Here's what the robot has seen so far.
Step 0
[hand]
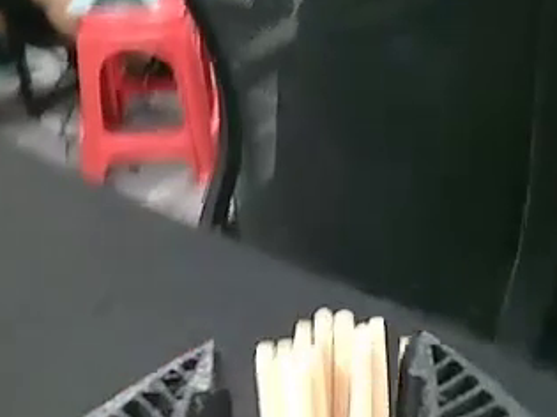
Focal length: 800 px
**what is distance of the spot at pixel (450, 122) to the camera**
about 0.62 m

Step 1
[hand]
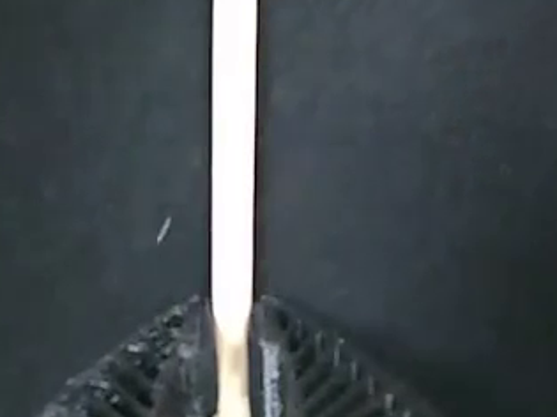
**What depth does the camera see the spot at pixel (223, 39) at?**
about 0.12 m

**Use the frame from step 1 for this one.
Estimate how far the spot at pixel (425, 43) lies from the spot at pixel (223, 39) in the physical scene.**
about 0.03 m

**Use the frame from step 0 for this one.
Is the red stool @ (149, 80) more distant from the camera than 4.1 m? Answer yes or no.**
no

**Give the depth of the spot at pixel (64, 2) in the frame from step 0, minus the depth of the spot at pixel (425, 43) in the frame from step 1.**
1.84 m

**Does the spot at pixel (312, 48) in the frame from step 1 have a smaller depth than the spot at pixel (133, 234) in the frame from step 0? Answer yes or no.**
yes

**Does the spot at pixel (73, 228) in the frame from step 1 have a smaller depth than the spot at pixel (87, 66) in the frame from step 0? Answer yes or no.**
yes

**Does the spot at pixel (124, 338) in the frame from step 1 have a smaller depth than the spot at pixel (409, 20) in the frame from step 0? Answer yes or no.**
yes

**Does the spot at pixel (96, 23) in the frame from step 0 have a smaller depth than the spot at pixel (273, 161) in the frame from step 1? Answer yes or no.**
no

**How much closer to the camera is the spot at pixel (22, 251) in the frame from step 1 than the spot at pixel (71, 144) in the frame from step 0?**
1.90 m

